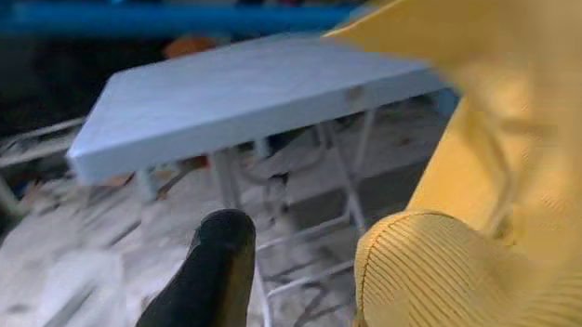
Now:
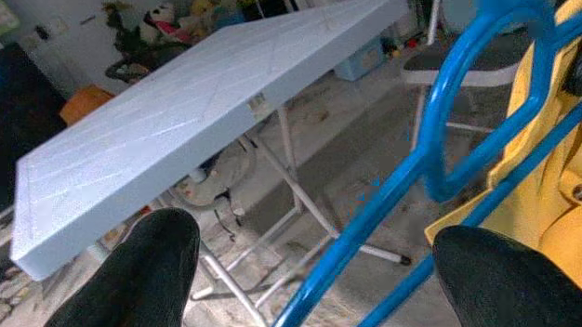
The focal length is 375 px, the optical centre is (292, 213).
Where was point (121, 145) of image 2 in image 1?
[207, 90]
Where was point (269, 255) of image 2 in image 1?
[300, 251]
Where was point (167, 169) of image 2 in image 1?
[241, 126]
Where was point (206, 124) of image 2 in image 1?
[296, 97]
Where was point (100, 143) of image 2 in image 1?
[189, 82]
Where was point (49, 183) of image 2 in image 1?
[130, 101]
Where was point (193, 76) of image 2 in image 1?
[299, 52]
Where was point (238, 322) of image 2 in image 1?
hidden
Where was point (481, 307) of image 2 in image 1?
on the gripper
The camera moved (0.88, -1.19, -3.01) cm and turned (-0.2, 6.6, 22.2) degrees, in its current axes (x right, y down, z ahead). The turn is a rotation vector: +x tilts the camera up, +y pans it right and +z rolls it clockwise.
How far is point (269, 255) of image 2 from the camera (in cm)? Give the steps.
In image 1: (300, 251)
Lens distortion: small
With the camera's turn undone = (300, 251) rotated by (0.2, -6.6, -22.2) degrees = (271, 252)
Shift in y = 252 - 255 = -3 px, too small to triangulate
Depth by eye ~ 131.9 cm
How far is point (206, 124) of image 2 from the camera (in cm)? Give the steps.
In image 1: (296, 97)
Lens distortion: small
With the camera's turn undone = (296, 97) rotated by (0.2, -6.6, -22.2) degrees = (209, 110)
Shift in y = 110 - 124 = -14 px
Pixels from centre = 110 - 213 = -103 px
Depth = (focal length * move down - pixels from centre * move ahead) / shift = (375 * (-1.19) - (-103) * (-3.01)) / (-14) = (-446.25 - 310.03) / (-14) = -756.28 / (-14) = 54.0 cm
